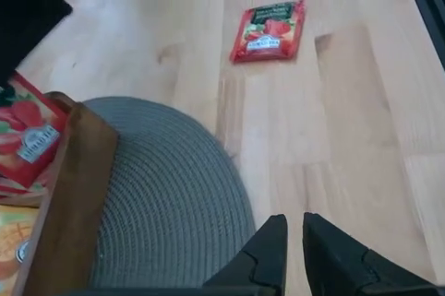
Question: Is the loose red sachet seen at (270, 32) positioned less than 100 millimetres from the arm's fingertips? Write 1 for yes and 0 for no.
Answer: 0

